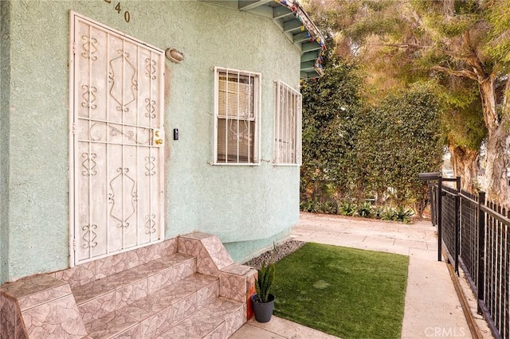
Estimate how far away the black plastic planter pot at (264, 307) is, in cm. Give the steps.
Edges: (268, 294), (268, 322)
Physical size: about 37.1 cm
Size in the image = 322 - 294 = 28 px
Focal length: about 300 px
Depth = focal length * physical size / size in the image = 300 * 37.1 / 28 = 397.5 cm
